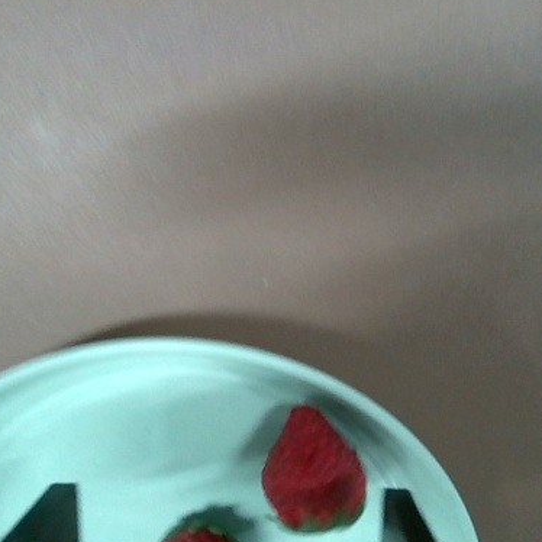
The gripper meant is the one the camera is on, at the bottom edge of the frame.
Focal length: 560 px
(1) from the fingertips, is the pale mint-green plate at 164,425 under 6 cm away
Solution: yep
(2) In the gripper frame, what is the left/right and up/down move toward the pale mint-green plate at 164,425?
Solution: left: 2.3 cm; up: 2.4 cm
